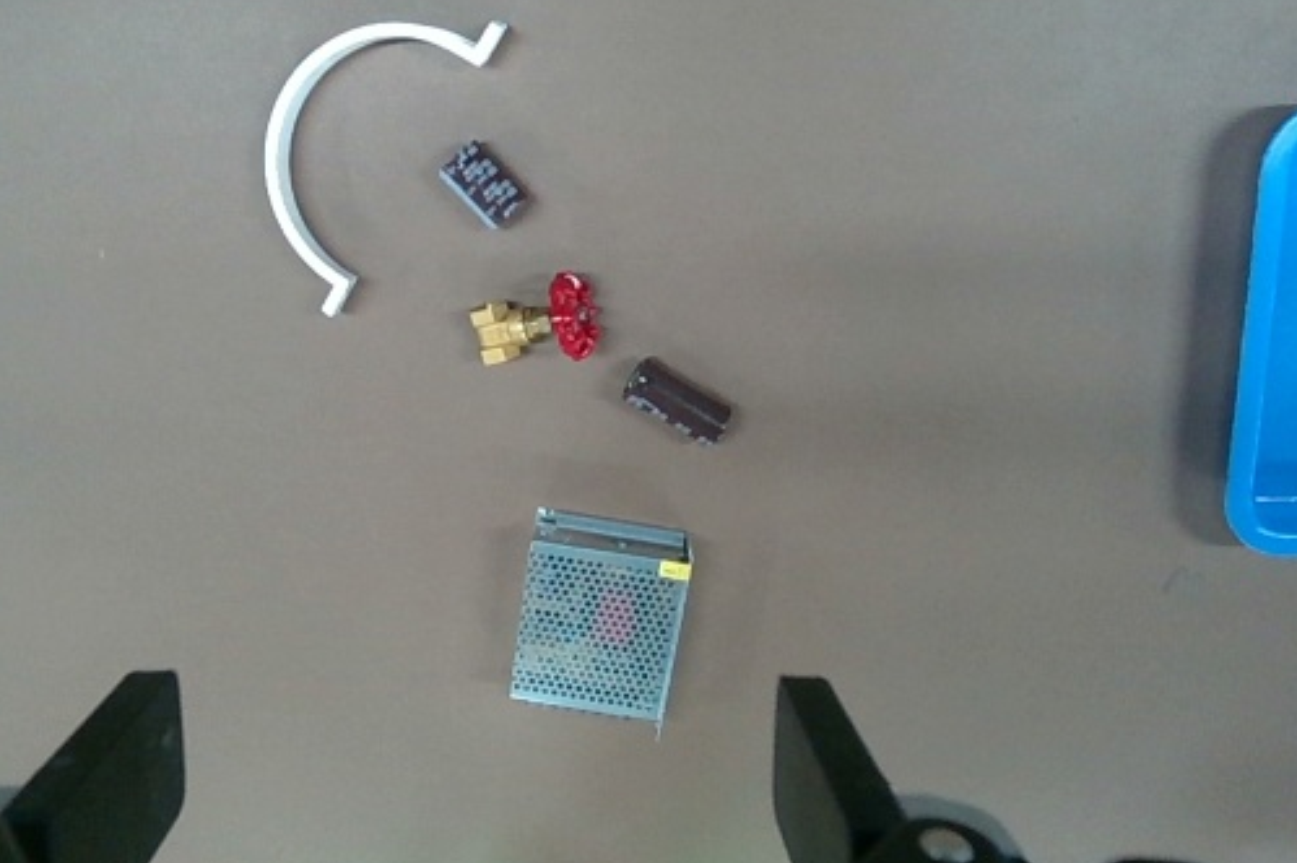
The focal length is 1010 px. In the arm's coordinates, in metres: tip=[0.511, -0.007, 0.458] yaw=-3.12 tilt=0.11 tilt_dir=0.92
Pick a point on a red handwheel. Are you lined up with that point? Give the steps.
Red handwheel: pixel (575, 313)
Going straight down, the gripper lands at: (575, 330)
Offset right in the image ≈ 0.000 m
Offset up in the image ≈ 0.009 m
Image right, in the arm's axes = (cos(yaw), sin(yaw)) = (cos(-3.12), sin(-3.12)) = (-1.000, -0.022)
Image up, in the arm's axes = (-sin(yaw), cos(yaw)) = (0.022, -1.000)
Move = offset right × image right + offset up × image up = 0.000 × (-1.000, -0.022) + 0.009 × (0.022, -1.000) = (0.000, -0.009) m
Target = tip + move = (0.511, -0.007) + (0.000, -0.009) = (0.511, -0.016) m
Distance to move = √(0.000² + (-0.009)²) = 0.009 m
Lined up (within 0.02 m)? 0.009 < 0.02, so yes
